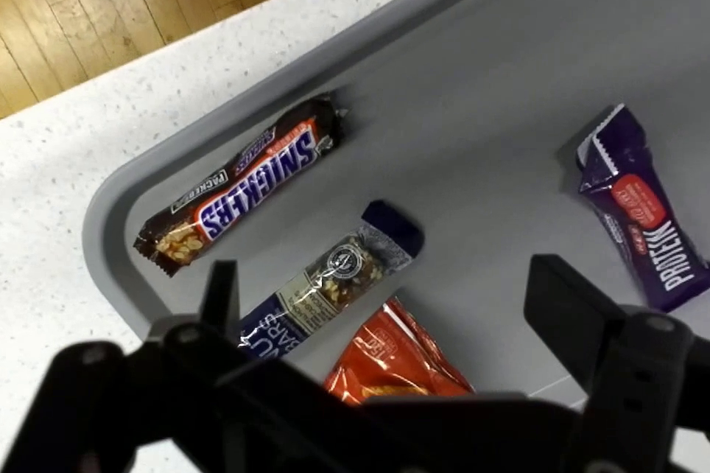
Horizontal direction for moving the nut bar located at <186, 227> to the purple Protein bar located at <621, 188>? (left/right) Right
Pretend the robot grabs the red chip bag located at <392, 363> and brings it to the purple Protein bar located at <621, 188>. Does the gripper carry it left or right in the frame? Right
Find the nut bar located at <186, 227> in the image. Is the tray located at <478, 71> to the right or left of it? Right
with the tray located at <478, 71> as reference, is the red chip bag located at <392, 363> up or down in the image Down
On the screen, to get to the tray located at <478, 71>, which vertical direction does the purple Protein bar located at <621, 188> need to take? Up
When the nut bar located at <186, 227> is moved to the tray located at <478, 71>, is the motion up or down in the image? Up
